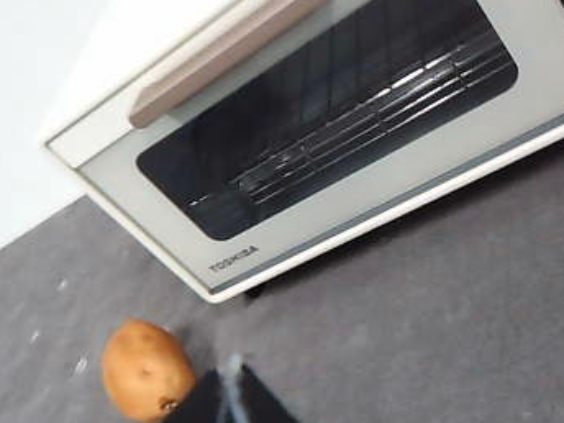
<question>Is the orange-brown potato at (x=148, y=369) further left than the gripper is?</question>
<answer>yes</answer>
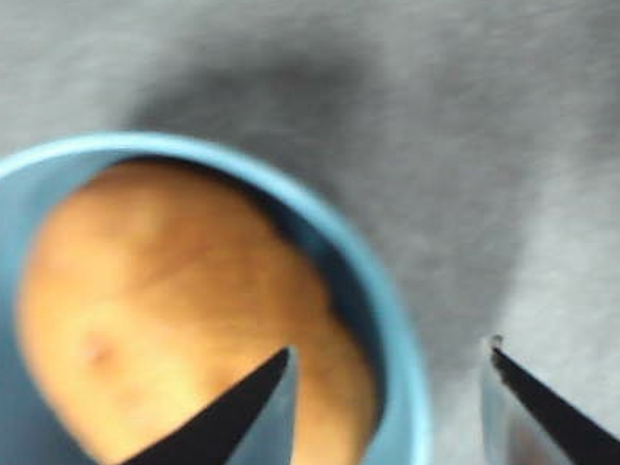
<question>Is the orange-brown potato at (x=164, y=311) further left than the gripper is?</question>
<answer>yes</answer>
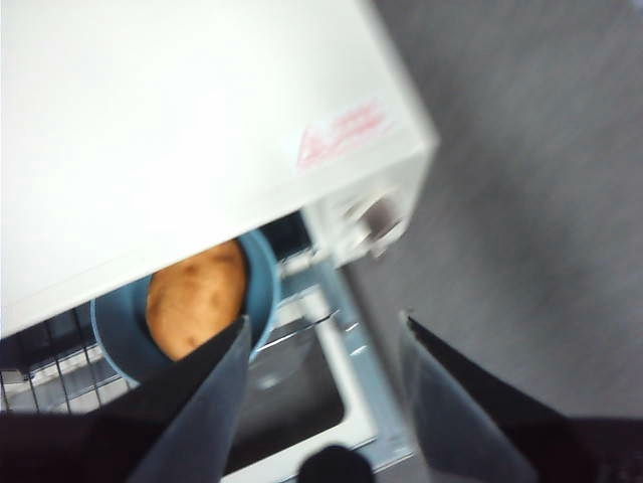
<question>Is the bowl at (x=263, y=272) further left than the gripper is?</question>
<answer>yes</answer>
